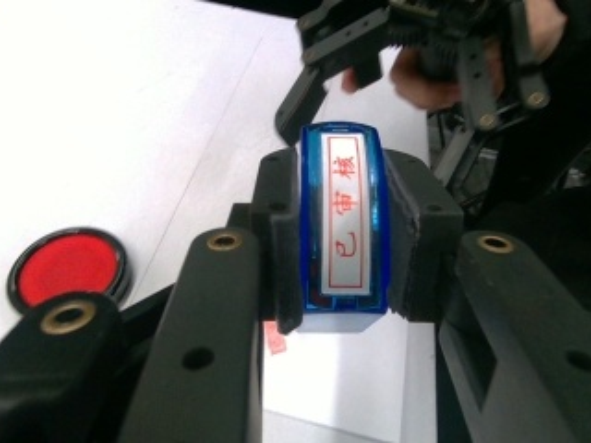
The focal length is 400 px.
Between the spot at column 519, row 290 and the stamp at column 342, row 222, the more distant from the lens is the stamp at column 342, row 222.
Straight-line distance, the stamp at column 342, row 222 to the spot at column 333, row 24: 16 cm.
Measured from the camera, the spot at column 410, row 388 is 24 cm away.
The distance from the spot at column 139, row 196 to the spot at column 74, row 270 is 8 cm.
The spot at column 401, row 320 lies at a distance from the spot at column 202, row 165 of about 20 cm.
